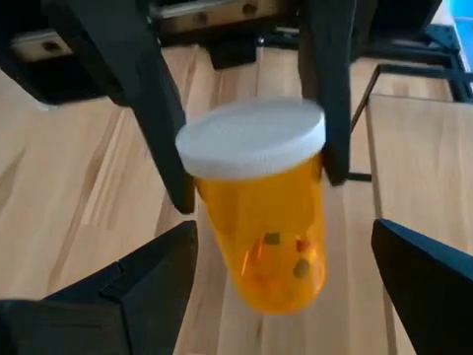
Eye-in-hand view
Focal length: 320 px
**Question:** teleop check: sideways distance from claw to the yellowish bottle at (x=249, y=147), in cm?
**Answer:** Left by 1.3 cm

